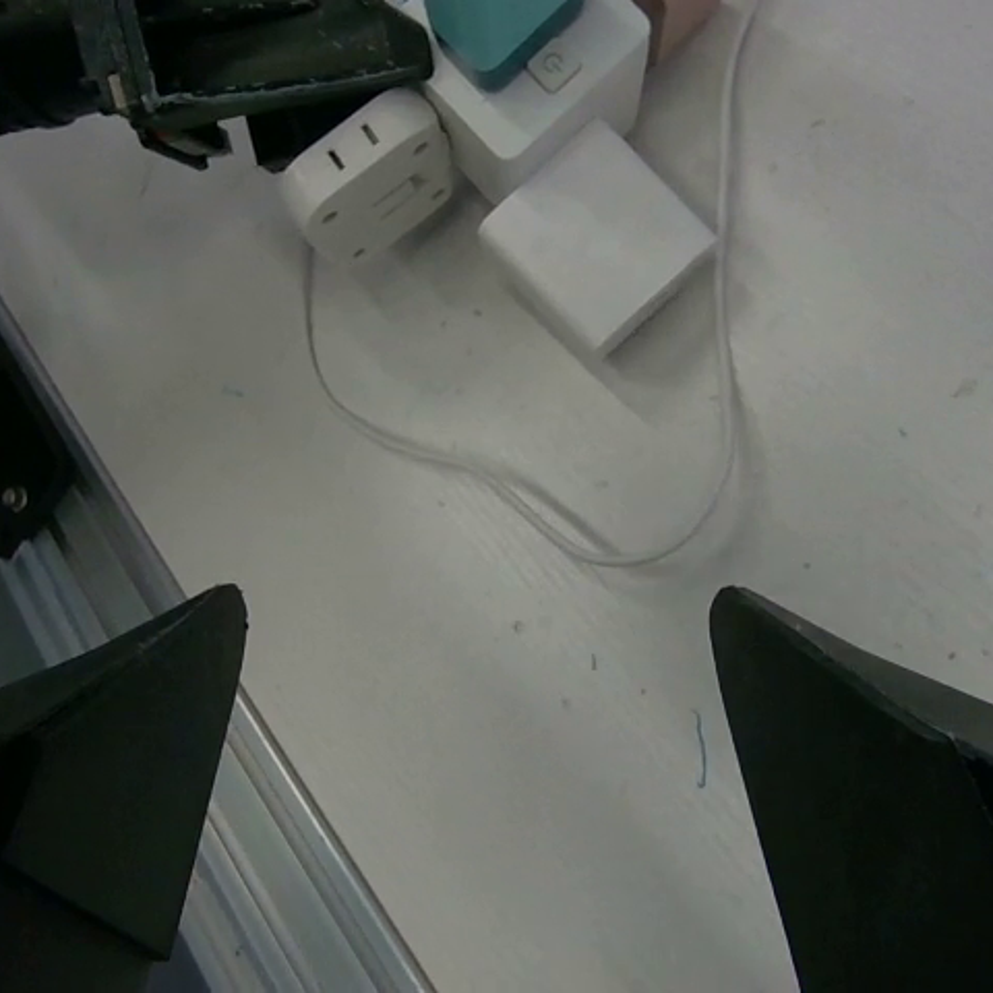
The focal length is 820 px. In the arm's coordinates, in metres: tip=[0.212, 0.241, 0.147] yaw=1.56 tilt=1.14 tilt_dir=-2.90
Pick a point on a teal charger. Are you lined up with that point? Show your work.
Teal charger: at (493, 36)
Where the gripper would land if lowered straight down: (682, 635)
Offset right in the image ~ -0.016 m
Offset up in the image ~ 0.158 m
Image right, in the arm's axes = (cos(yaw), sin(yaw)) = (cos(1.56), sin(1.56)) = (0.011, 1.000)
Image up, in the arm's axes = (-sin(yaw), cos(yaw)) = (-1.000, 0.011)
Move = offset right * image right + offset up * image up = -0.016 * (0.011, 1.000) + 0.158 * (-1.000, 0.011) = (-0.158, -0.014) m
Goal = tip + move = (0.212, 0.241) + (-0.158, -0.014) = (0.054, 0.227) m
Length of the move = sqrt((-0.158)**2 + (-0.014)**2) = 0.159 m
Lined up (within 0.02 m)? 0.159 >= 0.02, so no
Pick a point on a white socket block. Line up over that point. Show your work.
White socket block: at (594, 238)
Where the gripper would land if lowered straight down: (682, 635)
Offset right in the image ~ -0.004 m
Offset up in the image ~ 0.114 m
Image right, in the arm's axes = (cos(yaw), sin(yaw)) = (cos(1.56), sin(1.56)) = (0.011, 1.000)
Image up, in the arm's axes = (-sin(yaw), cos(yaw)) = (-1.000, 0.011)
Move = offset right * image right + offset up * image up = -0.004 * (0.011, 1.000) + 0.114 * (-1.000, 0.011) = (-0.114, -0.003) m
Goal = tip + move = (0.212, 0.241) + (-0.114, -0.003) = (0.098, 0.238) m
Length of the move = sqrt((-0.114)**2 + (-0.003)**2) = 0.114 m
Lined up before moving (within 0.02 m)? 0.114 >= 0.02, so no
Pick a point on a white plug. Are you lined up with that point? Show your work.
White plug: at (377, 174)
Where the gripper would land if lowered straight down: (682, 635)
Offset right in the image ~ -0.062 m
Offset up in the image ~ 0.136 m
Image right, in the arm's axes = (cos(yaw), sin(yaw)) = (cos(1.56), sin(1.56)) = (0.011, 1.000)
Image up, in the arm's axes = (-sin(yaw), cos(yaw)) = (-1.000, 0.011)
Move = offset right * image right + offset up * image up = -0.062 * (0.011, 1.000) + 0.136 * (-1.000, 0.011) = (-0.137, -0.061) m
Goal = tip + move = (0.212, 0.241) + (-0.137, -0.061) = (0.075, 0.180) m
Length of the move = sqrt((-0.137)**2 + (-0.061)**2) = 0.150 m
Lined up (within 0.02 m)? 0.150 >= 0.02, so no
